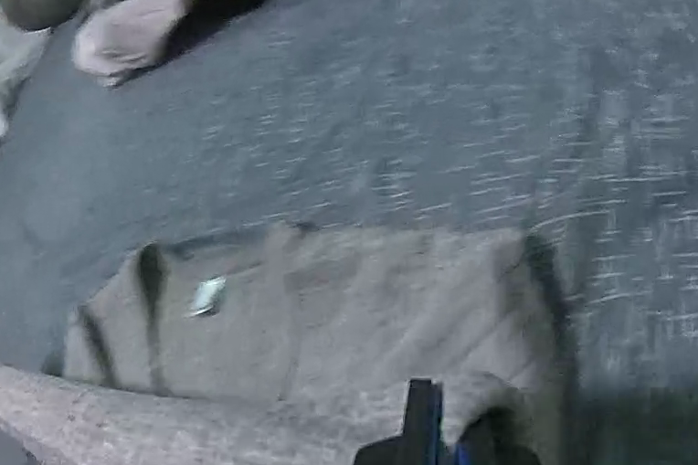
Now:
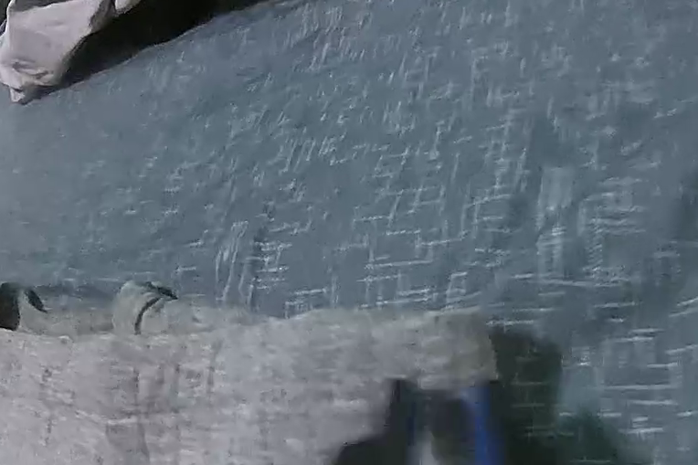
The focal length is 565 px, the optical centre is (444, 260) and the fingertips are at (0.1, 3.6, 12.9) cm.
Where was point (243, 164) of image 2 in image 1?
[355, 111]
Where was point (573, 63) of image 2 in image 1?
out of view
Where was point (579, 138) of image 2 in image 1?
[630, 63]
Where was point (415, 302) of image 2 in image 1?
[515, 207]
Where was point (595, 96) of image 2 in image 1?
[639, 26]
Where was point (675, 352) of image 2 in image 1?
out of view
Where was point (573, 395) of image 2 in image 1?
[641, 263]
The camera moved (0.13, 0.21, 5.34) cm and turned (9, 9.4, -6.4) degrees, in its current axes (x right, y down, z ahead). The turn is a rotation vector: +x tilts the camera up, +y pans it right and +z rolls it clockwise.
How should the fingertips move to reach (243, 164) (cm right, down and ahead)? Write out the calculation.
Match in image 1: (355, 111)
Lens distortion: too large to triangulate
Estimated depth ~ 24.6 cm
Right of the camera ~ -9.3 cm
Down from the camera ~ -4.4 cm
Offset = (right, down, depth) - fingertips = (-9.3, -4.4, 24.6) - (0.1, 3.6, 12.9) = (-9.4, -8.0, 11.7) cm
Between the fingers? no
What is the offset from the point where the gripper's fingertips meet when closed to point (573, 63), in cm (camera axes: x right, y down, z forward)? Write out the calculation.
Match in image 1: out of view, so can't triangulate
Estimated depth ~ 20.6 cm
Right of the camera ~ 5.0 cm
Down from the camera ~ -7.7 cm
Offset = (right, down, depth) - fingertips = (5.0, -7.7, 20.6) - (0.1, 3.6, 12.9) = (4.9, -11.3, 7.7) cm
Between the fingers? no
